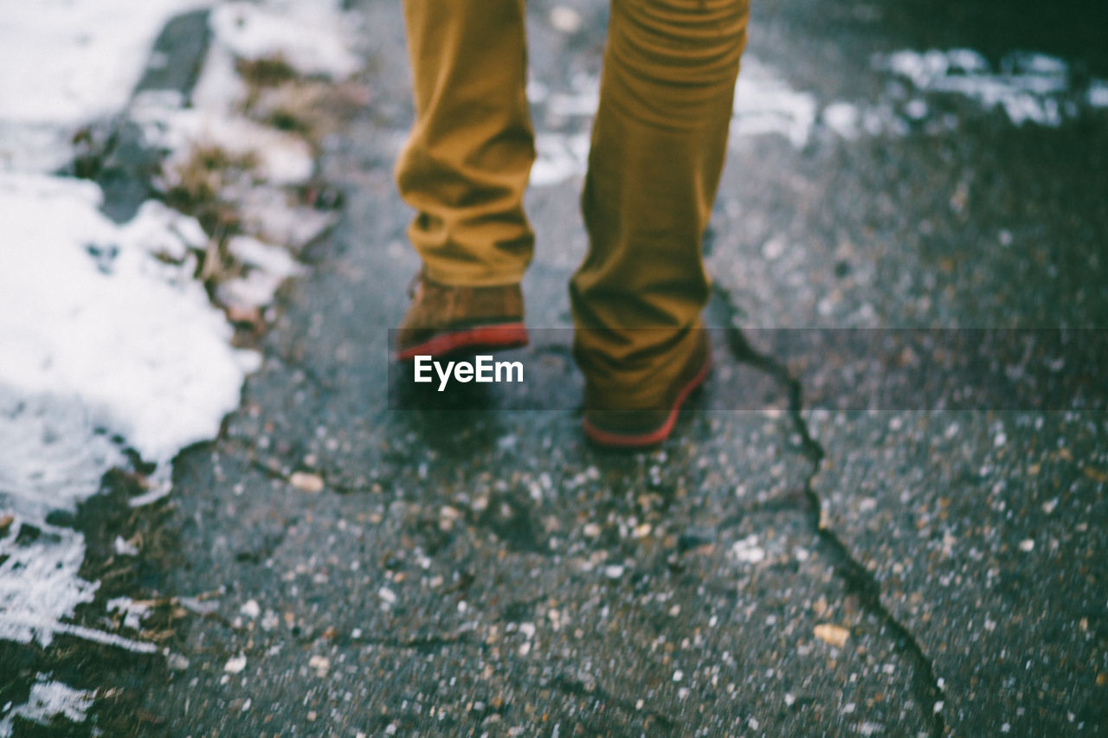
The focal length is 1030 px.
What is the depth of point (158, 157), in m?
1.22
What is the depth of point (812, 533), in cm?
96.3
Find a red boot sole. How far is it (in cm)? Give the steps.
Position in the image: (469, 340)
Opposite edges: (395, 355), (526, 331)
Apparent size = √((526 − 395)² + (355 − 331)²) = 133 px
Actual size ≈ 12.5 cm
Distance from the camera = focal length × actual size / apparent size = 1030 × 12.5 / 133 = 96.8 cm
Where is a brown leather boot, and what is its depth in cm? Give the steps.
Position in the image: (460, 319)
Opposite edges: (400, 326), (522, 312)
Apparent size = √((522 − 400)² + (326 − 312)²) = 123 px
Actual size ≈ 11.5 cm
Distance from the camera = focal length × actual size / apparent size = 1030 × 11.5 / 123 = 96.3 cm
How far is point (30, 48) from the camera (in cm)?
133.1
